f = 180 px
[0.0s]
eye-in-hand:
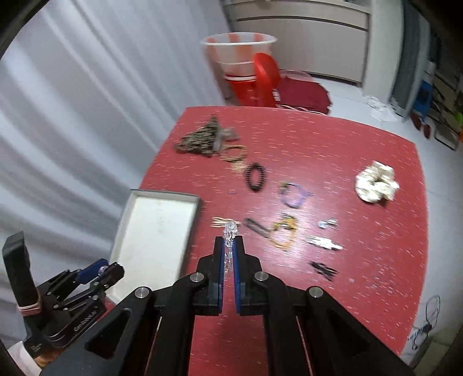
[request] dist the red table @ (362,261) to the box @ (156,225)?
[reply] The segment joining the red table @ (362,261) and the box @ (156,225) has a length of 42.8 cm.
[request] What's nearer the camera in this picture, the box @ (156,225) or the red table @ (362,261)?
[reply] Measured from the camera, the closer of the box @ (156,225) and the red table @ (362,261) is the red table.
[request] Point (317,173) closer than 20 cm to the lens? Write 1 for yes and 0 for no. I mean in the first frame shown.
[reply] 0
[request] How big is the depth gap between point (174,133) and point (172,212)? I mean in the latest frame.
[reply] How much farther point (174,133) is than point (172,212) from the camera: 13.0 cm.
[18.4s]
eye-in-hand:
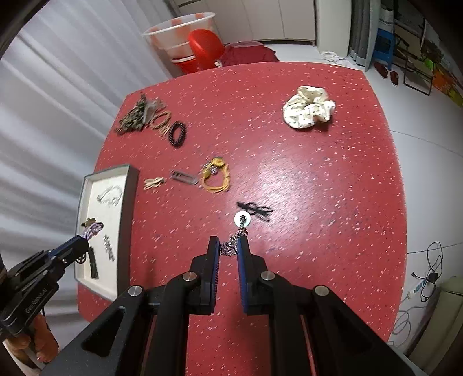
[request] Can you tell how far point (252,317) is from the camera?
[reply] From the viewpoint of this photo, point (252,317) is 22.0 cm away.
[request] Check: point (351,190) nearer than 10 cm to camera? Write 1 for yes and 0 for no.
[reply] 0
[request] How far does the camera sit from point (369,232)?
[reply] Point (369,232) is at a depth of 20.3 cm.
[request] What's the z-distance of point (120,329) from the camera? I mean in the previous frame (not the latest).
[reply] As far as I can tell, point (120,329) is 4.4 cm from the camera.
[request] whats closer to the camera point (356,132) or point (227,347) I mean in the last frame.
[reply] Of point (356,132) and point (227,347), the one in front from the camera's view is point (227,347).
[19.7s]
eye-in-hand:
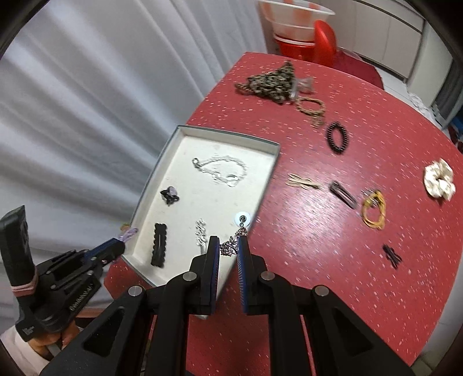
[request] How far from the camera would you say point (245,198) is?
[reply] Point (245,198) lies at roughly 27.9 cm from the camera.
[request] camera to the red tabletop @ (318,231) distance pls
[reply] From the lens, the red tabletop @ (318,231) is about 23.5 cm away.
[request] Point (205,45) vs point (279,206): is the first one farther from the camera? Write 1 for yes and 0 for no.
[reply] 1
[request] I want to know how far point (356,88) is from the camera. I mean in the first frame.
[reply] The camera depth at point (356,88) is 108.5 cm.
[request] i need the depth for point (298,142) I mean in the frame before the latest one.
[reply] Point (298,142) sits 27.3 cm from the camera.
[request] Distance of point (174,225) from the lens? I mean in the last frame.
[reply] The camera sees point (174,225) at a depth of 30.4 cm.
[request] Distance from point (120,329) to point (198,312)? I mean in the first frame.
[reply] Point (198,312) and point (120,329) are 3.4 cm apart.
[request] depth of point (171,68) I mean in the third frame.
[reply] In camera coordinates, point (171,68) has a depth of 42.4 cm.
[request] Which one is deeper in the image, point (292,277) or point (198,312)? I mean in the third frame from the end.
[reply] From the camera's viewpoint, the farther of point (198,312) and point (292,277) is point (292,277).
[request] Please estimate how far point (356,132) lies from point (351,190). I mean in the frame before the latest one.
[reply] The estimated distance from point (351,190) to point (356,132) is 11.8 cm.
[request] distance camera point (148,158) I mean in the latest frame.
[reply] The distance between the lens and point (148,158) is 56.5 cm.
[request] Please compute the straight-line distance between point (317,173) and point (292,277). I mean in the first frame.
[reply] Point (292,277) lies at a distance from point (317,173) of about 20.8 cm.
